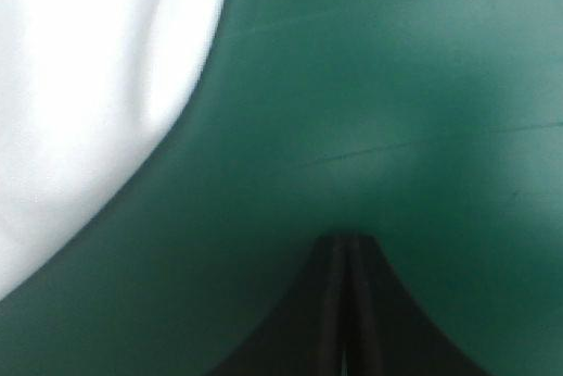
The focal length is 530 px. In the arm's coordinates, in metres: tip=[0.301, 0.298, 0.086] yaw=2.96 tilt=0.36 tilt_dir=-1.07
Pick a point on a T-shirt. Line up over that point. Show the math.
T-shirt: at (91, 63)
Going straight down, the gripper lands at: (346, 275)
Offset right in the image ≈ -0.055 m
Offset up in the image ≈ 0.047 m
Image right, in the arm's axes = (cos(yaw), sin(yaw)) = (cos(2.96), sin(2.96)) = (-0.984, 0.181)
Image up, in the arm's axes = (-sin(yaw), cos(yaw)) = (-0.181, -0.984)
Move = offset right × image right + offset up × image up = -0.055 × (-0.984, 0.181) + 0.047 × (-0.181, -0.984) = (0.046, -0.056) m
Target = tip + move = (0.301, 0.298) + (0.046, -0.056) = (0.347, 0.242) m
Distance to move = √(0.046² + (-0.056)²) = 0.072 m
Already lined up (within 0.02 m)? 0.072 ≥ 0.02, so no
